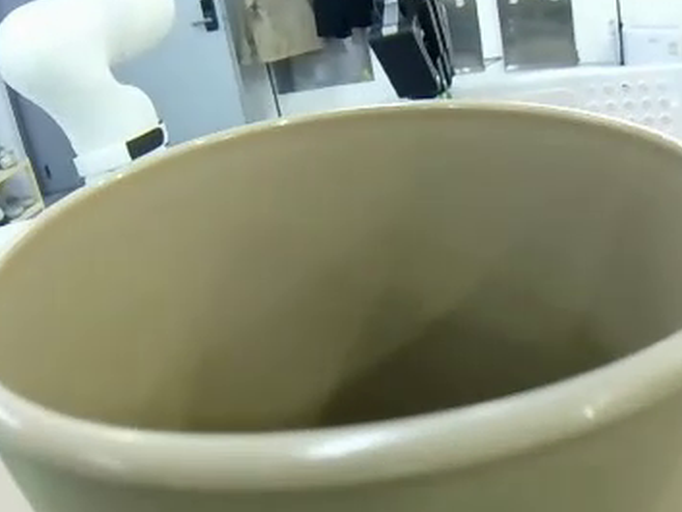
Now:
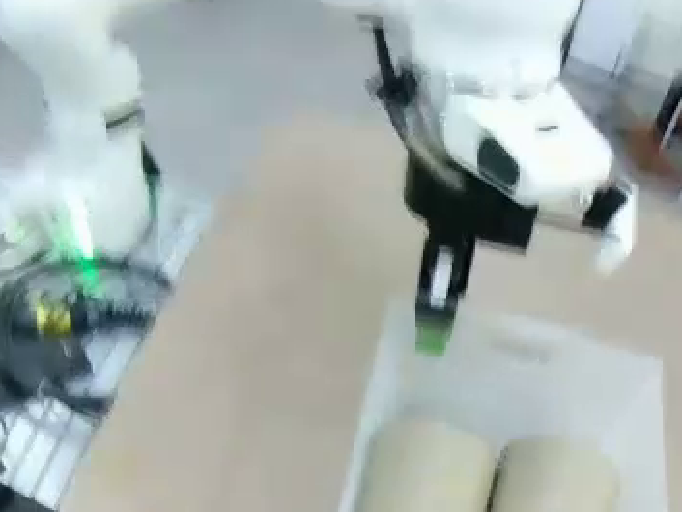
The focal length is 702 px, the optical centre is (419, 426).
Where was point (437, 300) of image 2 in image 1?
[387, 31]
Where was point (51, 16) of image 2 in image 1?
[45, 45]
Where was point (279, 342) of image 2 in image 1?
hidden
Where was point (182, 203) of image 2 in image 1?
hidden
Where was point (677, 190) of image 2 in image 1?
out of view
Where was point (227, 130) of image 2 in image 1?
hidden
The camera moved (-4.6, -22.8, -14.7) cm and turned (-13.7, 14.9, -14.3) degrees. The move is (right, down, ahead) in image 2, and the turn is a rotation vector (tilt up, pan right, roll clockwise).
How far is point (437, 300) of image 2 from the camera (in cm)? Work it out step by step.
Match in image 1: (387, 31)
Lens distortion: too large to triangulate
Depth ≈ 42.7 cm
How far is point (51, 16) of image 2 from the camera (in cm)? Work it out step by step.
Match in image 1: (45, 45)
Lens distortion: too large to triangulate
Depth ≈ 49.8 cm
